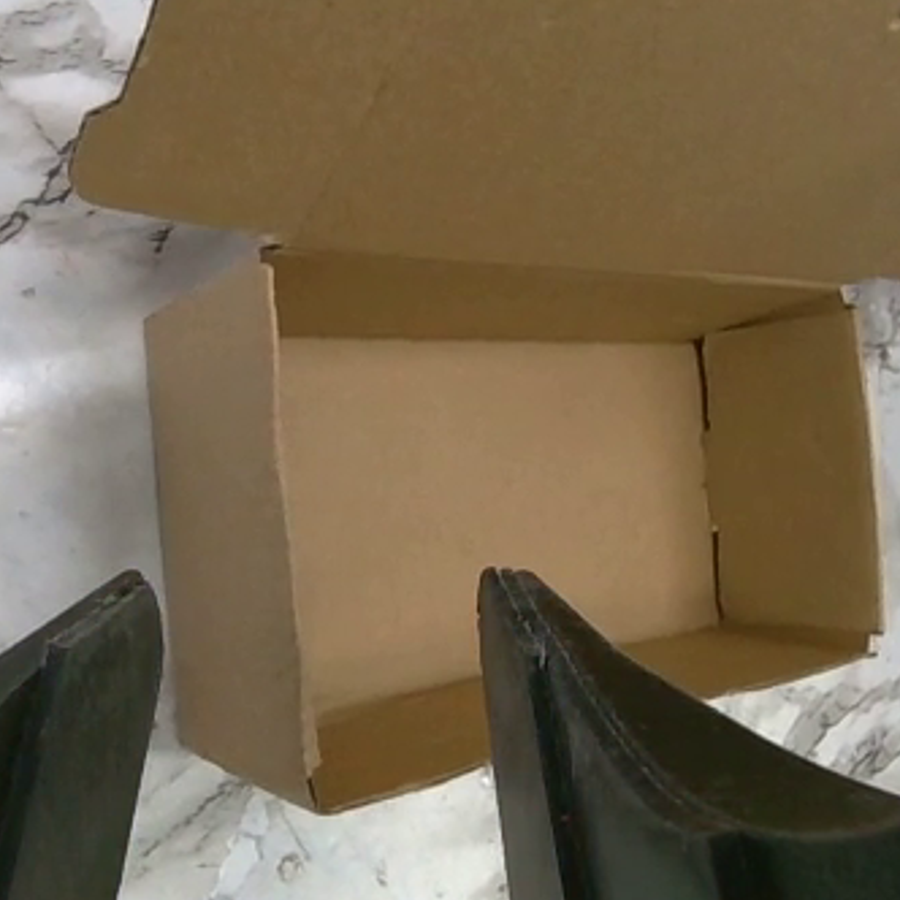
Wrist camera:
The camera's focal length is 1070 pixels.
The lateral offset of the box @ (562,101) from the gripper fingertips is 0.040m to the right.
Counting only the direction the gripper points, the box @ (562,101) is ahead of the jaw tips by 0.076m.
